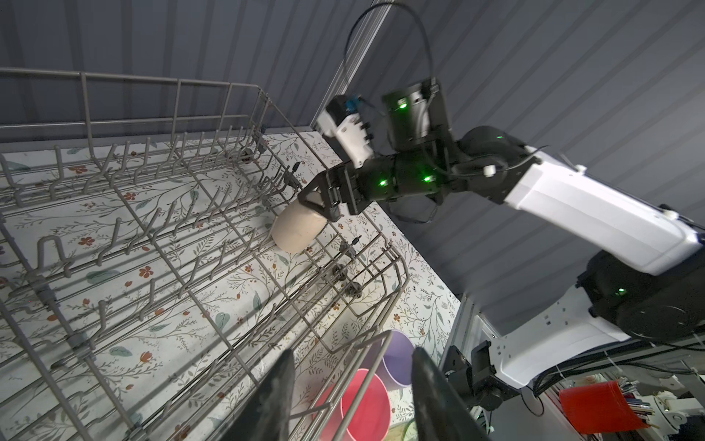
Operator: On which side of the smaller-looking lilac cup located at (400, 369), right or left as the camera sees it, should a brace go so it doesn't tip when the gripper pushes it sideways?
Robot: right
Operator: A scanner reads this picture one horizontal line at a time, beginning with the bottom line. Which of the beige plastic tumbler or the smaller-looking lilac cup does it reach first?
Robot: the smaller-looking lilac cup
